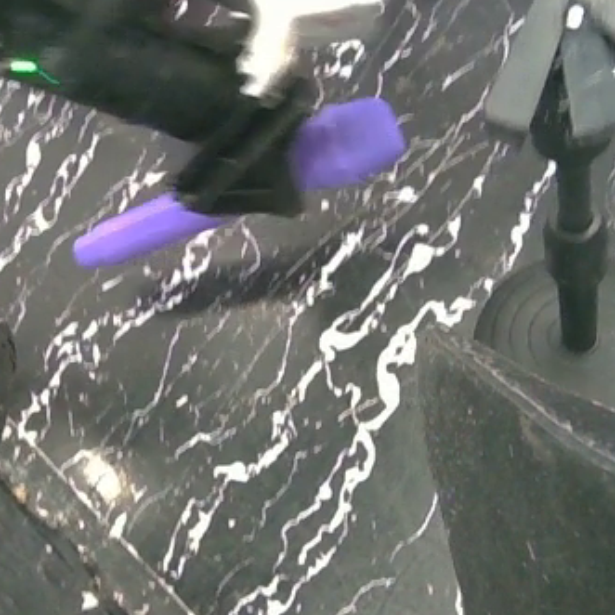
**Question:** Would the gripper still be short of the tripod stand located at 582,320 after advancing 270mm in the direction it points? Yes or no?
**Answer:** No

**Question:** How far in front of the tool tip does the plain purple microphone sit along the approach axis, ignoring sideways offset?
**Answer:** Around 228mm

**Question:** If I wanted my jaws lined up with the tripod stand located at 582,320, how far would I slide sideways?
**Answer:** Right by 175mm

